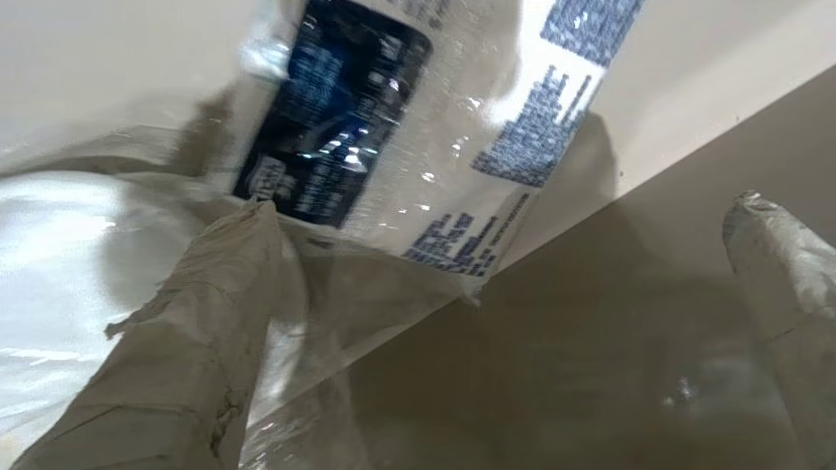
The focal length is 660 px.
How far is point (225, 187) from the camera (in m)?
0.205
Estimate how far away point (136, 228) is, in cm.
20.3
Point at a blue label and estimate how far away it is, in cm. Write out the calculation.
Position in the image: (361, 55)
Opposite edges: (294, 216), (374, 11)
Size in pixels = √((374 - 294)² + (216 - 11)²) = 220 px
True size ≈ 6.7 cm
Distance from the camera = focal length × true size / size in pixels = 660 × 6.7 / 220 = 20.1 cm
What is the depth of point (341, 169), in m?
0.205
